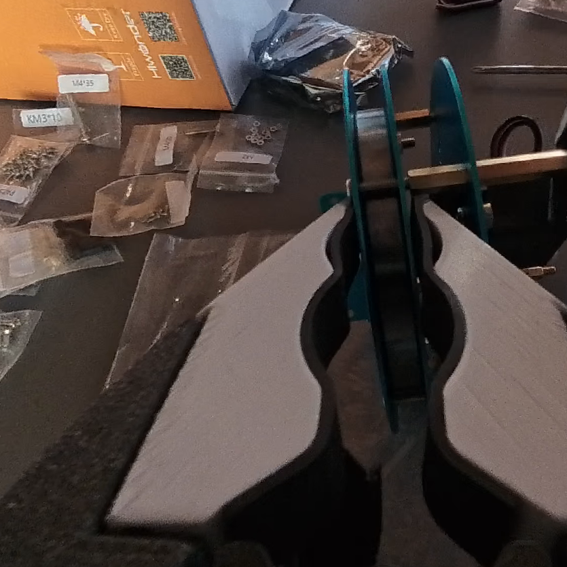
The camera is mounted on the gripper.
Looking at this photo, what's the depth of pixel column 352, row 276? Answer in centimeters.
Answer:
12.5 cm
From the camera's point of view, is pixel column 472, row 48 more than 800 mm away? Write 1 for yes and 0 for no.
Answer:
0
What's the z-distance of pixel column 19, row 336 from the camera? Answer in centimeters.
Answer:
27.8 cm
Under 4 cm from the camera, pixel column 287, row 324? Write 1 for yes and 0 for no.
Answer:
0
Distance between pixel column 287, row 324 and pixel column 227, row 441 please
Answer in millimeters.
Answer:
24 mm
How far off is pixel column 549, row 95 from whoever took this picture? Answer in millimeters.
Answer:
291 mm
